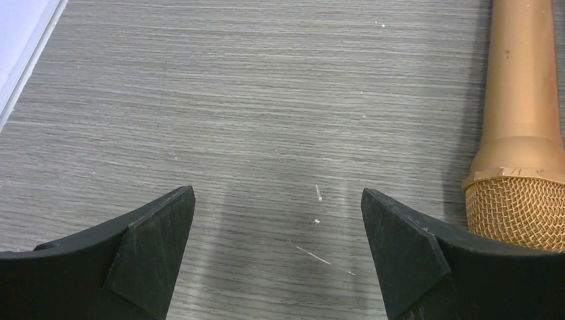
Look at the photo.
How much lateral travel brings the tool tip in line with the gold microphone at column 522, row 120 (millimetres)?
133 millimetres right or so.
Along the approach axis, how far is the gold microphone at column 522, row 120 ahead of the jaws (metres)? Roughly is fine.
Still 0.03 metres.
